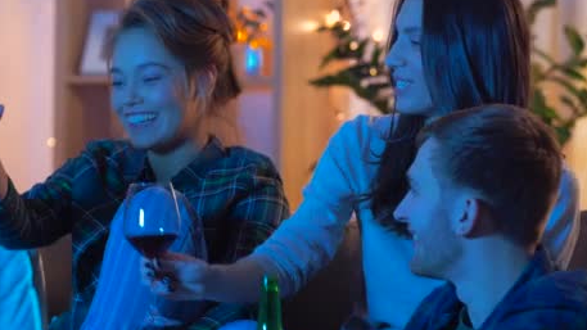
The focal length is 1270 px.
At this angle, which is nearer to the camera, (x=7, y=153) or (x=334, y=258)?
(x=334, y=258)

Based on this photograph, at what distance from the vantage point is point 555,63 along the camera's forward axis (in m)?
3.95

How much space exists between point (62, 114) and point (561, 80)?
1.83 meters

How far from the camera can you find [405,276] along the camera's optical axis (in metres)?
2.08

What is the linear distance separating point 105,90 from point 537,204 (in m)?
3.42

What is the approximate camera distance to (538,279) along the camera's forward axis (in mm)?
1498

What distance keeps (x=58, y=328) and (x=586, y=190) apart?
2.23m

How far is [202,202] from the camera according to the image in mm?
2316

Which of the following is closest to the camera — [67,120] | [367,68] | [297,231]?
[297,231]

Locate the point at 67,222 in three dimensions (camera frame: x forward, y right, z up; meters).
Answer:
(2.44, -0.43, -0.11)

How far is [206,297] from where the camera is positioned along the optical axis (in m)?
1.85

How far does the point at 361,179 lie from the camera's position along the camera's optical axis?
2.13 meters

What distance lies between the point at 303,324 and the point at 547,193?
3.35 feet

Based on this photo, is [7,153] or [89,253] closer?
[89,253]

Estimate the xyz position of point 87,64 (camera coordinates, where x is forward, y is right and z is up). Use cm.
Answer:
(462, -75, 36)

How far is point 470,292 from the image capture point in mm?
1580

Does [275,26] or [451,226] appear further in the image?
[275,26]

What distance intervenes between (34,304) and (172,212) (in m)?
0.90

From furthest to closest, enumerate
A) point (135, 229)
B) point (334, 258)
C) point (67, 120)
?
point (67, 120), point (334, 258), point (135, 229)

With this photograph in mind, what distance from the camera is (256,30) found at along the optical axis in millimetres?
4490

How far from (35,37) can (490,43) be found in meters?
3.63

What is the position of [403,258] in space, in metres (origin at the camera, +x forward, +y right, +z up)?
(2.08, 0.18, -0.15)

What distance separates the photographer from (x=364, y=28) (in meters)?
4.64
